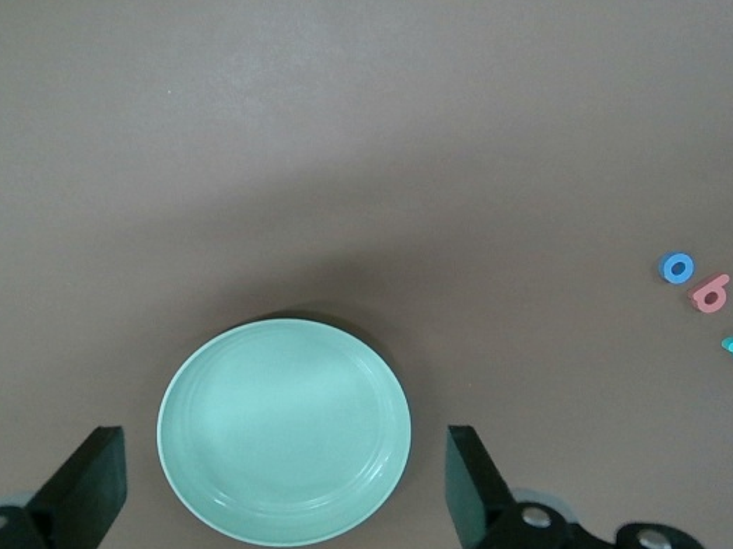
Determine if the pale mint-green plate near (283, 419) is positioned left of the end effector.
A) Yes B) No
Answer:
A)
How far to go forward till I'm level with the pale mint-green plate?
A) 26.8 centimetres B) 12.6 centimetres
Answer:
A)
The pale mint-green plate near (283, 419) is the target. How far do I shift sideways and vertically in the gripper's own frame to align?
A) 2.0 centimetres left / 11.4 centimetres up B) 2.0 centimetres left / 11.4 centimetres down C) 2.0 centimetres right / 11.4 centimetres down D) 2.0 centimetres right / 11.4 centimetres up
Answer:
B)
